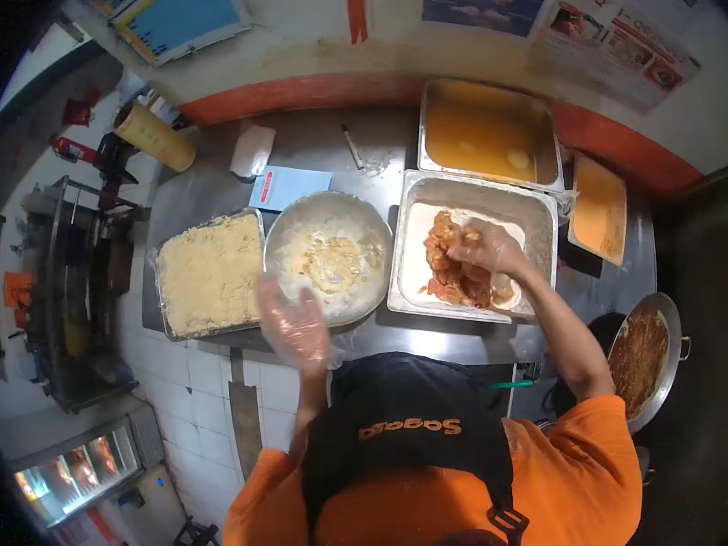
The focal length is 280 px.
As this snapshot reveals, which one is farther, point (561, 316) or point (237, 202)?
point (237, 202)

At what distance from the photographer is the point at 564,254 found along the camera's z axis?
0.763m

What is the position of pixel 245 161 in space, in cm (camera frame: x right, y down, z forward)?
(-31.8, -29.2, 64.6)

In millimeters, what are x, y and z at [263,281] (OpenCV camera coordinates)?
(-148, 13, 392)

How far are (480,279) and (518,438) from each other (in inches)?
13.97

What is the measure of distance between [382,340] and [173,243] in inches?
23.93

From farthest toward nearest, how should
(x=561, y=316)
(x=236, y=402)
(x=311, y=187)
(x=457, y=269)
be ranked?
(x=236, y=402) > (x=311, y=187) > (x=457, y=269) > (x=561, y=316)

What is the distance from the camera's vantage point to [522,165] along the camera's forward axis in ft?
1.883

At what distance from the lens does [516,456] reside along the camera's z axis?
19.8cm

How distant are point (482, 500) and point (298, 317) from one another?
0.326 m

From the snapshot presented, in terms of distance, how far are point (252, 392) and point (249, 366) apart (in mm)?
172

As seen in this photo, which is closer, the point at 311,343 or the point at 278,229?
the point at 311,343

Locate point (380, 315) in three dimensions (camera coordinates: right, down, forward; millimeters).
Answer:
(37, 96, 632)

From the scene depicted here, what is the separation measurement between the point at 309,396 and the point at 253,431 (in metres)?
1.488

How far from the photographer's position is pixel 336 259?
641 millimetres

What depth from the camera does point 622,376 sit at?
0.532 meters

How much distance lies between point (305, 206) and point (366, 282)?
212mm

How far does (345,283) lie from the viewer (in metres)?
0.632

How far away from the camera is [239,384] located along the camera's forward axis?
4.922 feet

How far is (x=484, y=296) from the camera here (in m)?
0.550

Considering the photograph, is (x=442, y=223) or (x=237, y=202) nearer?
(x=442, y=223)

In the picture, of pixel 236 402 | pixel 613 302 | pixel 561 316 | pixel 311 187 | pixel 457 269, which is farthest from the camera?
pixel 236 402

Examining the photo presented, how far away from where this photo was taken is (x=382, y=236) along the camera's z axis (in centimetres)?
56.1
